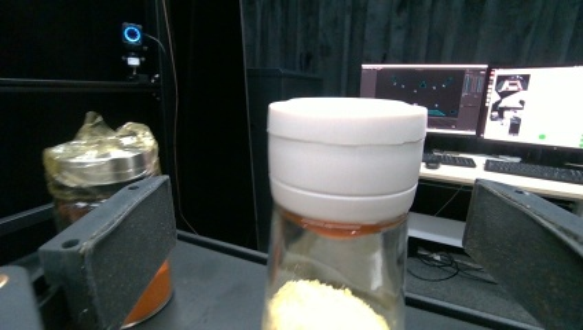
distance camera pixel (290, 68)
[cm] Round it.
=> Approximately 227 cm.
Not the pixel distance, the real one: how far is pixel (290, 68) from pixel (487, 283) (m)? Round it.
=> Approximately 1.90 m.
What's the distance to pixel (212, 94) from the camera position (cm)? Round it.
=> Approximately 128 cm.
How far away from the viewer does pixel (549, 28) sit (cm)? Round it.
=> Approximately 159 cm.
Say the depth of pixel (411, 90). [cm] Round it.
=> Approximately 178 cm.
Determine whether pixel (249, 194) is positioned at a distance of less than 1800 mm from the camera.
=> Yep.
